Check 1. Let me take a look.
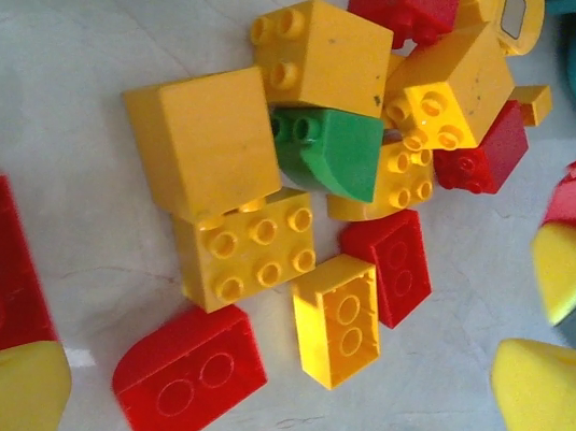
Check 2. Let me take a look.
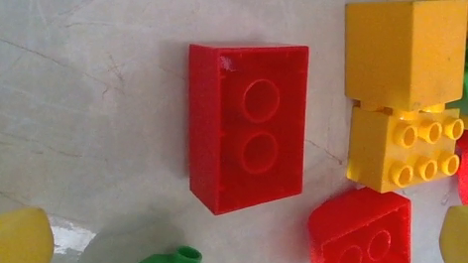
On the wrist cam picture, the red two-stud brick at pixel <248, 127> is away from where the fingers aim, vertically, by 0.9 cm up.
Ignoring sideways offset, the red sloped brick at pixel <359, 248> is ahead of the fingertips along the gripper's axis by 3.6 cm.
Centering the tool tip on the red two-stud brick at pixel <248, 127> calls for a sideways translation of 0.1 cm right.
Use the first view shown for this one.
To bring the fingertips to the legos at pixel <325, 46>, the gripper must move 1.5 cm right, 5.8 cm up and 7.5 cm forward.
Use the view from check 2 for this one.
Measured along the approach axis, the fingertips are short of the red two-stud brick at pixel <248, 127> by 3.0 cm.
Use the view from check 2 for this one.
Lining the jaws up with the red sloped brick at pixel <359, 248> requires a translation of 4.4 cm right and 4.9 cm down.
